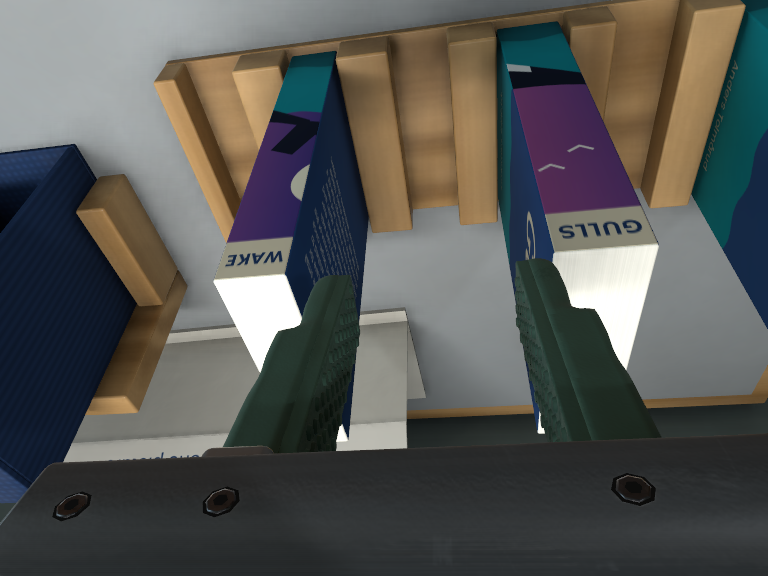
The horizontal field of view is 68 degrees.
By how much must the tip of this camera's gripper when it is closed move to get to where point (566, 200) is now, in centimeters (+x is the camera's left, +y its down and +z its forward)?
(-4.8, -3.3, 3.1)

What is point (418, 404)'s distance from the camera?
22.65 inches

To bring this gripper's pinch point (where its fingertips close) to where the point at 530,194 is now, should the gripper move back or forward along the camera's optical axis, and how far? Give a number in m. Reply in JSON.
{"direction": "forward", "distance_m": 0.056}

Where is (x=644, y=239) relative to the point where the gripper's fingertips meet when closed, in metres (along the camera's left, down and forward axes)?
(-0.066, -0.018, 0.013)

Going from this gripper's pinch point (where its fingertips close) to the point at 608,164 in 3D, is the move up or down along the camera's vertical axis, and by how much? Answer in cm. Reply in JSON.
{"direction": "up", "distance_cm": 4.8}

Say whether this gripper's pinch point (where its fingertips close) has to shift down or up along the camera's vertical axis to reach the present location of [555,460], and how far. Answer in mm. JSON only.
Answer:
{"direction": "down", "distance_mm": 19}

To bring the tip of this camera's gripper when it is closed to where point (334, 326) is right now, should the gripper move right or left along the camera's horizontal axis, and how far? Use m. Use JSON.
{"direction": "left", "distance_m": 0.026}

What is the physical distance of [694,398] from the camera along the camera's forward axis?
549 mm

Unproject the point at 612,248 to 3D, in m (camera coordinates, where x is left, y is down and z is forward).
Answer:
(-0.071, -0.012, 0.176)

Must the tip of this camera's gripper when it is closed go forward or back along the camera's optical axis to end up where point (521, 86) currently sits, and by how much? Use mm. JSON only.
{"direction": "forward", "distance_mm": 91}

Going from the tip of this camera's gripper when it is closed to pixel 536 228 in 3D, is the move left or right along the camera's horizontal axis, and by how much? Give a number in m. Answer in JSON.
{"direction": "right", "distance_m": 0.042}

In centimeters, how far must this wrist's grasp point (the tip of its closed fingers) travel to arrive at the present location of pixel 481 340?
34.5

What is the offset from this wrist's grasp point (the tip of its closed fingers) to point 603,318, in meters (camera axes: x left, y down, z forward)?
(-0.062, 0.008, 0.035)

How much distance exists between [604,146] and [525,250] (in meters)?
0.055

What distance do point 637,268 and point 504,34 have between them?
0.171 m

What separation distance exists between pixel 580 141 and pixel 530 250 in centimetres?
4.6

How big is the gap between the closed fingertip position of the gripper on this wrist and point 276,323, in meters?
0.070

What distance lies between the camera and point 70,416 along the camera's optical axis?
34.5 cm

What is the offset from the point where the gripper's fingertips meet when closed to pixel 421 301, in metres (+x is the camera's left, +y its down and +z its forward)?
(-0.016, 0.008, 0.302)

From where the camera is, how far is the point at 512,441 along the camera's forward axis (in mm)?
579
